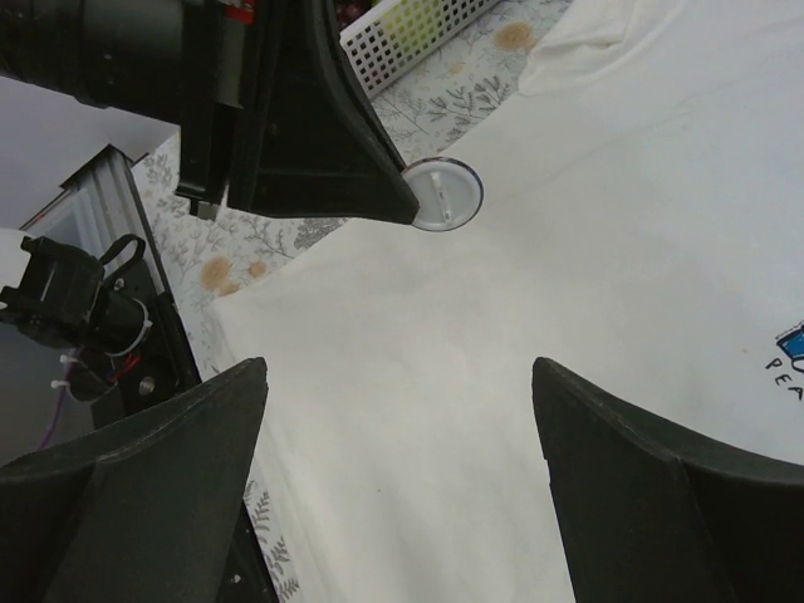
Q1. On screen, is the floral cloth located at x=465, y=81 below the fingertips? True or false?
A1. False.

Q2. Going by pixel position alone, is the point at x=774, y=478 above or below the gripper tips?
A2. In the photo, the point at x=774, y=478 is below the gripper tips.

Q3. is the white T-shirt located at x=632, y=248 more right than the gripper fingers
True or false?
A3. true

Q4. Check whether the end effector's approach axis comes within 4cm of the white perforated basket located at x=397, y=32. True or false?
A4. false

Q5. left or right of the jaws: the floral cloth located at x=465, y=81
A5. From the hand's current position, the floral cloth located at x=465, y=81 is to the right.

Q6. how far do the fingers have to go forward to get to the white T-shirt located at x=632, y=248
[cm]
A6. The approach depth from the fingertips to the white T-shirt located at x=632, y=248 is about 20.0cm.

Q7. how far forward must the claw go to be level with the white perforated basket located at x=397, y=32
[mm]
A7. The axial distance from the jaws to the white perforated basket located at x=397, y=32 is 438mm.

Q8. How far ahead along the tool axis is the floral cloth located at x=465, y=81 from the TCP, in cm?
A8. Counting only the direction the gripper points, the floral cloth located at x=465, y=81 is ahead of the jaw tips by 43.0cm.

